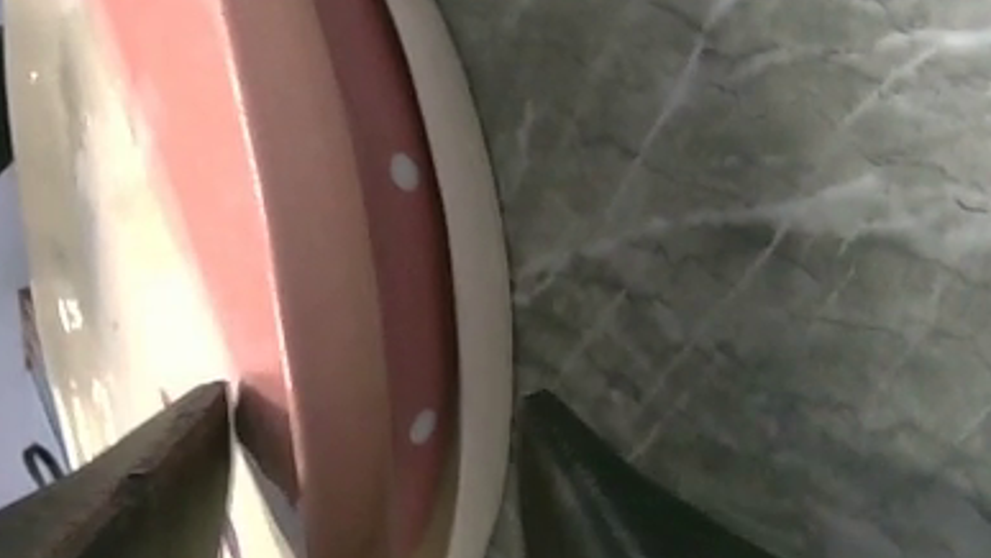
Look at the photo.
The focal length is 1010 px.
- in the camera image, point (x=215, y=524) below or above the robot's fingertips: below
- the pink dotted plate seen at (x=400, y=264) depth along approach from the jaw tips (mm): 26
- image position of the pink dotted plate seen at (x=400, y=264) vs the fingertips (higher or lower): higher
